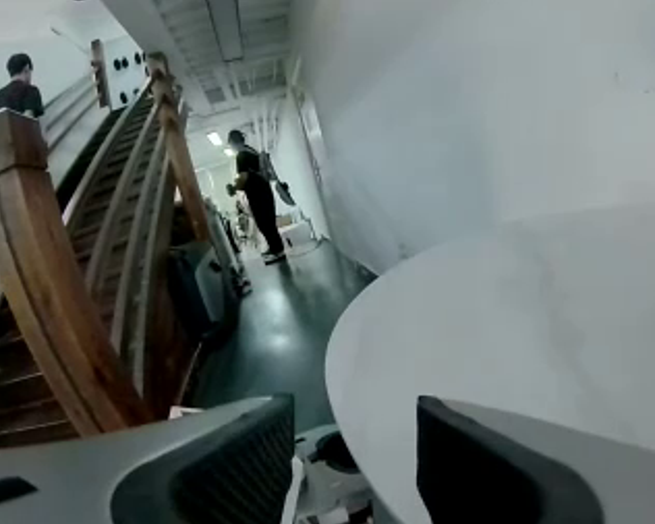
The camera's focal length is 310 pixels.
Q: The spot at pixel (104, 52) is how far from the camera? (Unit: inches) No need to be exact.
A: 161 inches from the camera.
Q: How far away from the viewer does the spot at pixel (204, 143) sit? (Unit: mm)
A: 4213 millimetres or so.
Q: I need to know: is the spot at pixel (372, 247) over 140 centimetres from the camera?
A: yes
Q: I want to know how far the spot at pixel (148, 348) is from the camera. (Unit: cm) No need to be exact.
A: I'd say 133 centimetres.
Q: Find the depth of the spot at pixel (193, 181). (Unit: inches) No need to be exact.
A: Close to 104 inches.
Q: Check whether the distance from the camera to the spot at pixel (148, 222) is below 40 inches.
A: no
